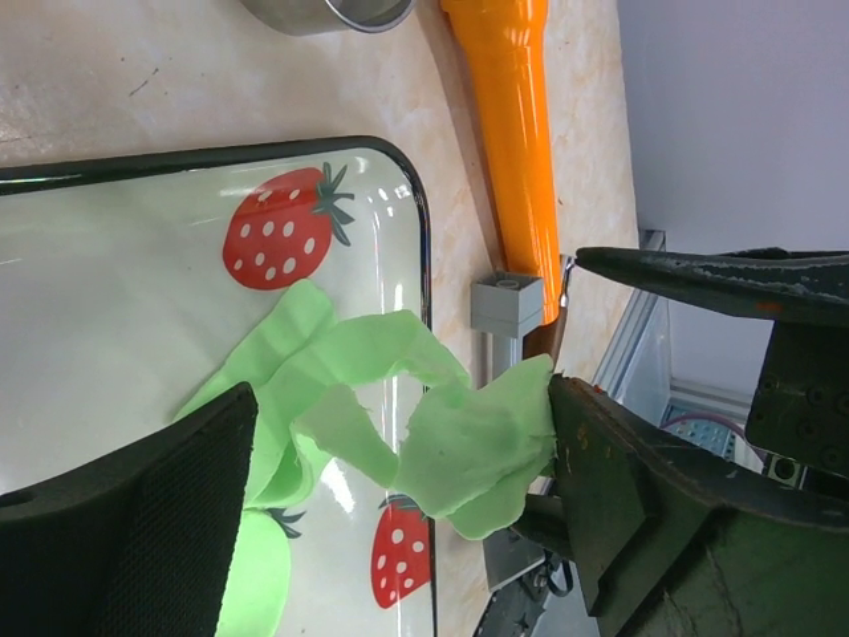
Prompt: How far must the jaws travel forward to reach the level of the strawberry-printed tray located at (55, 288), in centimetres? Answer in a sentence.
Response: The remaining forward travel before the fingers are even with the strawberry-printed tray located at (55, 288) is 2.3 cm.

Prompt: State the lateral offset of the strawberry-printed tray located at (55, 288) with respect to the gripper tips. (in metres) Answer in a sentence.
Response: The side offset from the fingertips to the strawberry-printed tray located at (55, 288) works out to 0.095 m to the left.

